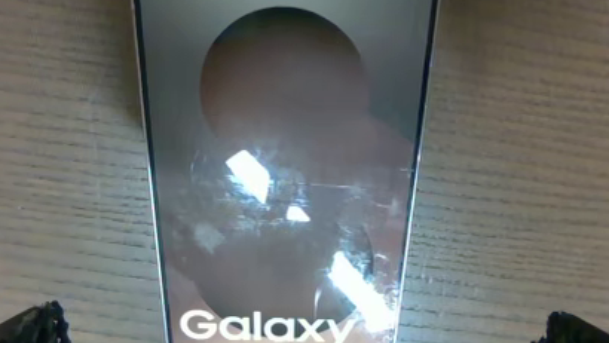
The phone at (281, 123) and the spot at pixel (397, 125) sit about 32 mm from each other.
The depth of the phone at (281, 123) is 131 mm.
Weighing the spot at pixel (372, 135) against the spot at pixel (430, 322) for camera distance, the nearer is the spot at pixel (372, 135).
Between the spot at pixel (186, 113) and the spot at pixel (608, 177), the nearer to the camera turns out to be the spot at pixel (186, 113).
